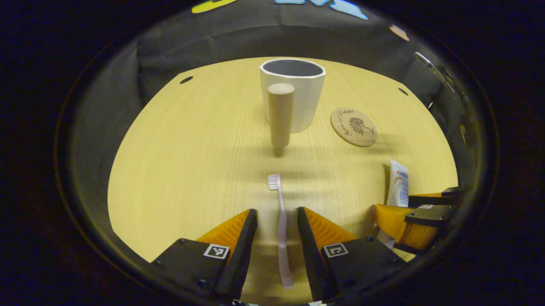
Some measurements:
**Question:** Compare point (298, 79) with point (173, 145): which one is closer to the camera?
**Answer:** Point (298, 79)

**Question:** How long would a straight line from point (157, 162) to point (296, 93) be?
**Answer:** 246 mm

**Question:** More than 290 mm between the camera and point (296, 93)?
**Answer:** No

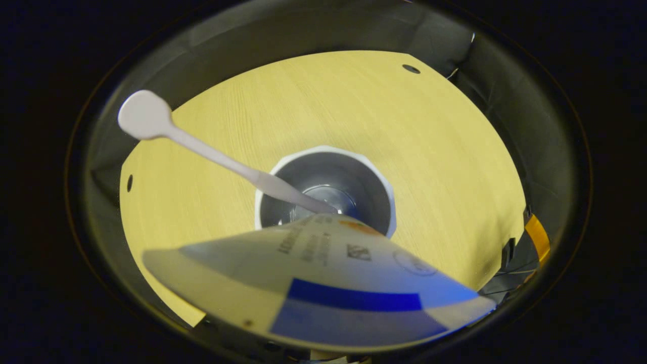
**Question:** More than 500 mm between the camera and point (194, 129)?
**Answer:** No

